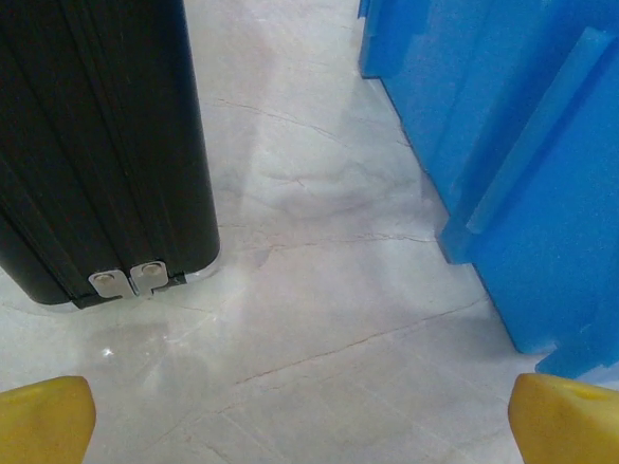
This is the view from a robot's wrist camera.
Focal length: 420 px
distance from camera to the spot at [10, 321]?
A. 147 mm
B. 39 mm
C. 76 mm
D. 20 mm
Answer:
A.
whether the spot at [379, 333] is farther from the viewer than the spot at [440, 174]
A. No
B. Yes
Answer:
A.
how far is the spot at [199, 459] from the spot at [10, 321] in real life
A. 50 mm
B. 87 mm
Answer:
B.
How far into the scene is the spot at [199, 459], counting from the camera?
A. 125 mm
B. 225 mm
Answer:
A.
In three-dimensional space, how far apart are the spot at [457, 145] and the spot at [414, 283]?
A. 96 mm
B. 59 mm
Answer:
B.
How far back from the lens is the spot at [457, 145]?
A. 170 mm
B. 305 mm
C. 548 mm
Answer:
A.
Let me know the depth of the spot at [414, 283].
A. 85 mm
B. 60 mm
C. 121 mm
D. 172 mm
Answer:
D.
